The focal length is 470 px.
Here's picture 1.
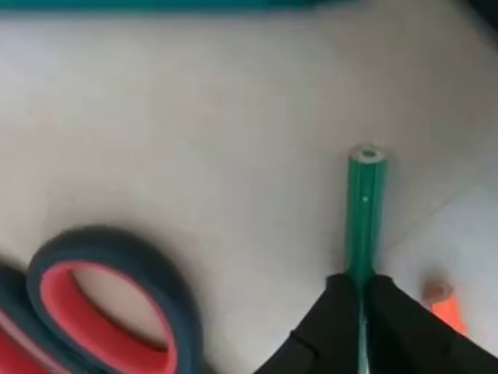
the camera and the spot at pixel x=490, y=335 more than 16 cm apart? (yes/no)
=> No.
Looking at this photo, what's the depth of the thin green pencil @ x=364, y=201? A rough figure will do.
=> 9 cm.
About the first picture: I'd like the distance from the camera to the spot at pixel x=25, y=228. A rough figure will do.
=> 11 cm.
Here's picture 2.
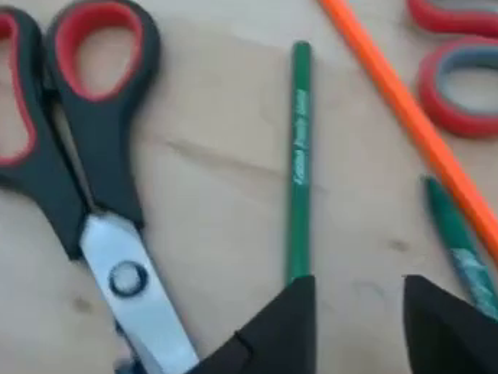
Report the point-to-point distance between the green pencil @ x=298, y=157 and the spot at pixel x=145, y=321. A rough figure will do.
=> 7 cm.
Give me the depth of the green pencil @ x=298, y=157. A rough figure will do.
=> 16 cm.
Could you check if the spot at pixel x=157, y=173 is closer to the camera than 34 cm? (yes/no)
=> Yes.
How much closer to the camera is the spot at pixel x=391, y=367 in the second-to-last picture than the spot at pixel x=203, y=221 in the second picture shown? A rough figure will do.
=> 8 cm.
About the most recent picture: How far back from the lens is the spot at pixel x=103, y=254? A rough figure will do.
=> 15 cm.
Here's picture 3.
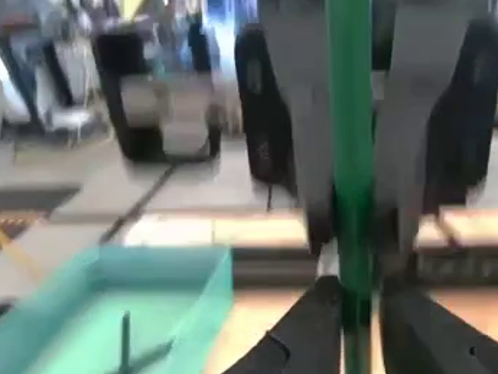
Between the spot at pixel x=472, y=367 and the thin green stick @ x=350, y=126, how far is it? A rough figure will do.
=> 5 cm.
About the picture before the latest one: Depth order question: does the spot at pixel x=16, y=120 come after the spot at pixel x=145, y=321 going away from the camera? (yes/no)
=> Yes.
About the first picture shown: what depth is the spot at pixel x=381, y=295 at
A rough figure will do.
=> 9 cm.
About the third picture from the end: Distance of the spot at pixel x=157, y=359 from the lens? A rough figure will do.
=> 12 cm.
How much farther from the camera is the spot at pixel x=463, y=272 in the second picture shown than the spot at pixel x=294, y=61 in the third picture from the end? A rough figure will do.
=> 6 cm.
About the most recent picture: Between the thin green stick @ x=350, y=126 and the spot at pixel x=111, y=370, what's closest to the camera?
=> The thin green stick @ x=350, y=126.
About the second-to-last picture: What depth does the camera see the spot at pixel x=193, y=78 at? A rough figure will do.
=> 18 cm.
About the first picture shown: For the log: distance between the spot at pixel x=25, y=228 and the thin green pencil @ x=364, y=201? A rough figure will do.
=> 8 cm.
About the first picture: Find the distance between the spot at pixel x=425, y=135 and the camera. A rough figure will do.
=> 8 cm.
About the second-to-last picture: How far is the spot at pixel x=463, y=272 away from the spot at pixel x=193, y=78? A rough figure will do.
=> 12 cm.
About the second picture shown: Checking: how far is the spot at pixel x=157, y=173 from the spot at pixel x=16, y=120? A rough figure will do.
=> 5 cm.
